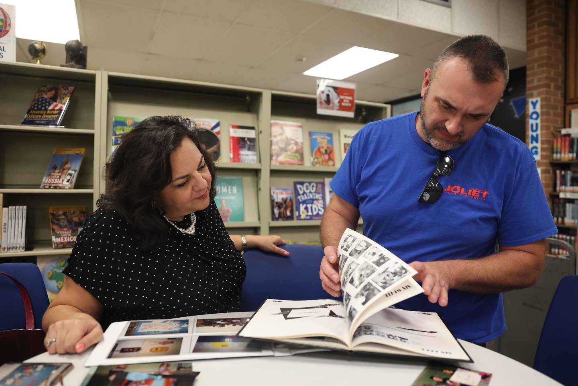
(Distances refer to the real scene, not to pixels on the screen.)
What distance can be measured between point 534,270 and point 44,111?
2.86 meters

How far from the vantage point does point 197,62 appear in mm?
6086

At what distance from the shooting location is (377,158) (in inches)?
52.7

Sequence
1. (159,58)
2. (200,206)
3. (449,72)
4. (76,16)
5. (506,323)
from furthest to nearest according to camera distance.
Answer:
(159,58)
(76,16)
(506,323)
(200,206)
(449,72)

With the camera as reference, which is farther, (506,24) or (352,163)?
(506,24)

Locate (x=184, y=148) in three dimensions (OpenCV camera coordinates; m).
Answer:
(-0.34, -0.15, 1.25)

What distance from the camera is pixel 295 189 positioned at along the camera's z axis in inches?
120

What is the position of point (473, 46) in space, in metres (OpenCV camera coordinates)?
(0.52, -0.41, 1.07)

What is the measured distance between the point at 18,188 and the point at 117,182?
1.89 m

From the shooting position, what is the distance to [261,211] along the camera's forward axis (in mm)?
2809

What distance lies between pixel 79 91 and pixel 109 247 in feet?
6.82

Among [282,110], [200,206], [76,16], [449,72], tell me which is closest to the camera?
[449,72]

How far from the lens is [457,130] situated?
1110 mm

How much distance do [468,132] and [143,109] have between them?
88.0 inches

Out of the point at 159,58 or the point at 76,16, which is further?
the point at 159,58

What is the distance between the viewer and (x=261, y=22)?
4.67 meters

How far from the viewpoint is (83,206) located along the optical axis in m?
2.71

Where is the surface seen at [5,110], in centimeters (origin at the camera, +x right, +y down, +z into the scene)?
(-196, -57, 263)

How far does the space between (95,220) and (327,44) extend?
15.9 feet

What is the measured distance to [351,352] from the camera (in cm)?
80

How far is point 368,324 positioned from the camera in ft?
2.83

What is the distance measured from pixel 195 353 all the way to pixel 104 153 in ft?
6.79
